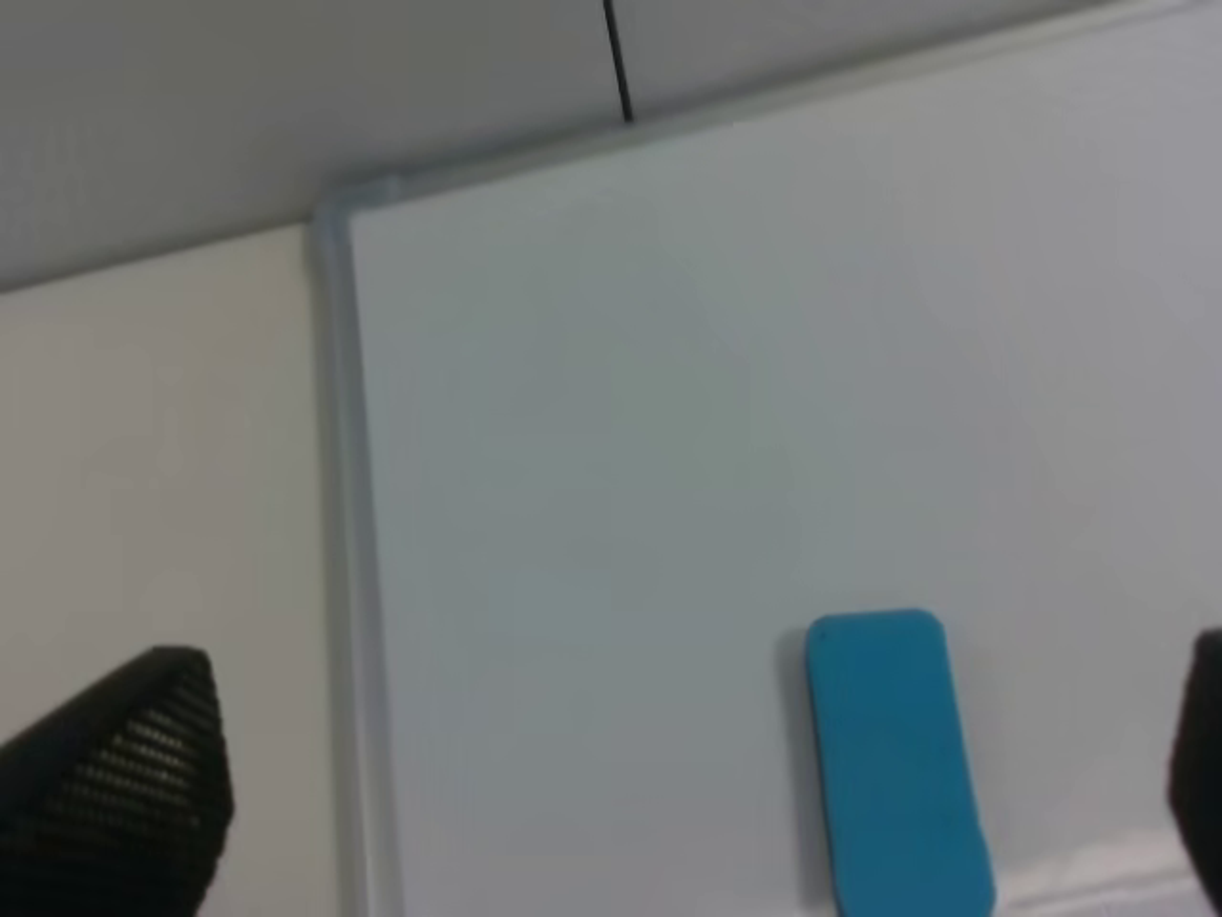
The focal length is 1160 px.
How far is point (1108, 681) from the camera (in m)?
0.423
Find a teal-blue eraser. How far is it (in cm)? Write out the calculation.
Location: (905, 839)
Endpoints: (821, 777), (965, 758)
Apparent span = √((965 - 821)² + (777 - 758)²) = 145 px
True span ≈ 5.1 cm
Distance = focal length · true span / apparent span = 1160 · 5.1 / 145 = 40.8 cm
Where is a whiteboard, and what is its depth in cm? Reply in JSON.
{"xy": [749, 373], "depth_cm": 49.3}
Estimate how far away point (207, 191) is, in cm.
58.7
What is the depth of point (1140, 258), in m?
0.488
